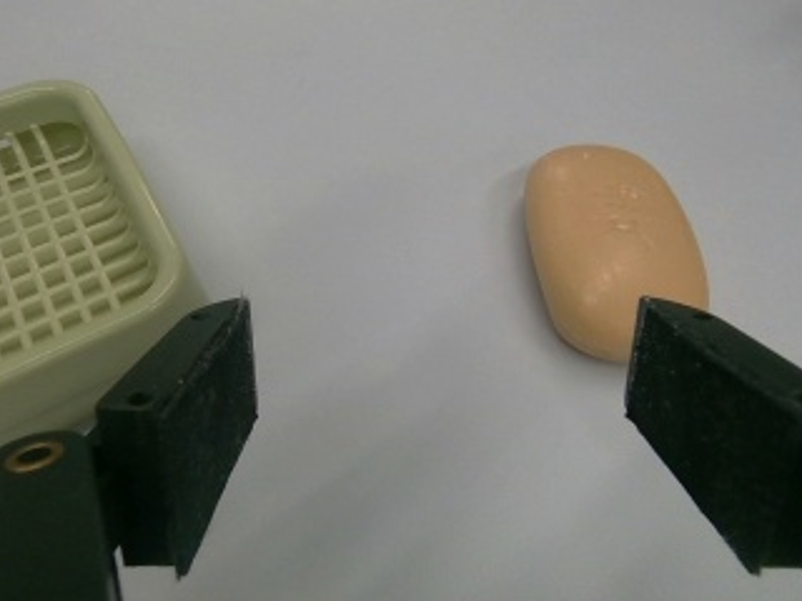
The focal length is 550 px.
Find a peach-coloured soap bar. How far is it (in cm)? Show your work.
Pixel: (610, 231)
Edge pixels: (536, 273), (688, 222)
Apparent span = sqrt((688 - 536)**2 + (273 - 222)**2) = 160 px
Actual span ~ 5.6 cm
Depth = focal length * actual span / apparent span = 550 * 5.6 / 160 = 19.2 cm
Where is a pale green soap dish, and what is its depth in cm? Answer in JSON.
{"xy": [23, 281], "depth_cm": 16.9}
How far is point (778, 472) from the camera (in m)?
0.067
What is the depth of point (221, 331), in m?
0.087
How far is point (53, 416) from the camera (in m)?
0.153
